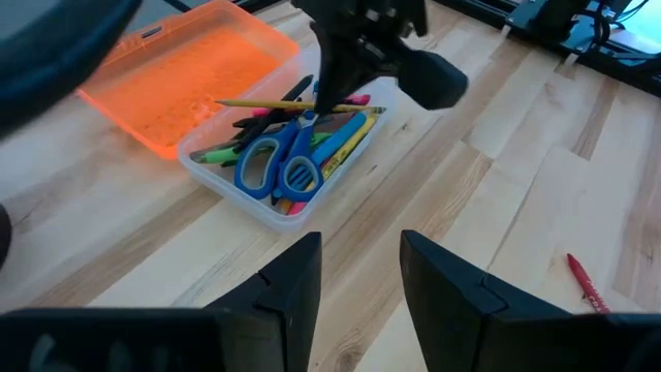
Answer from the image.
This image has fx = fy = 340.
- The supply box at (x=271, y=202) is on the left or the right of the end effector?
1) left
2) right
- 1
- How far does the arm still need to advance before the fingertips are even with the supply box at (x=271, y=202)?
1) 108 mm
2) 178 mm
- 2
